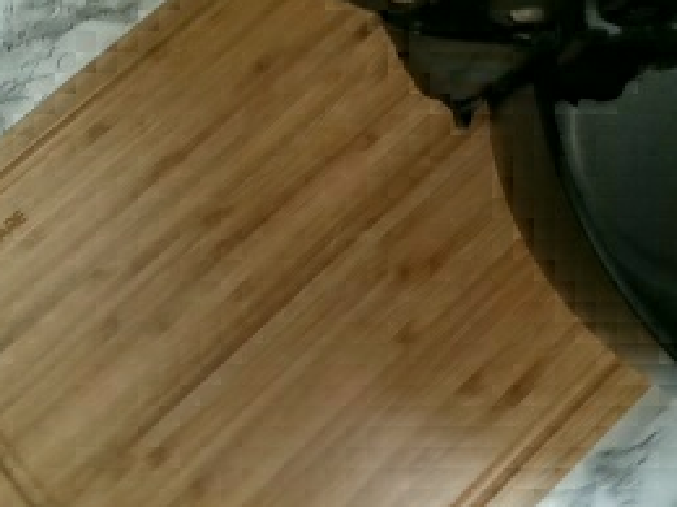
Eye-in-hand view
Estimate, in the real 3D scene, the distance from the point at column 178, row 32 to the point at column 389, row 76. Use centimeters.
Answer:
11.0 cm.
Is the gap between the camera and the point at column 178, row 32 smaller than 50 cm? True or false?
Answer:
True.
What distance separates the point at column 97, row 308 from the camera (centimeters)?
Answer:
37.0 cm.
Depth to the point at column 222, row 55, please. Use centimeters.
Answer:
40.4 cm.
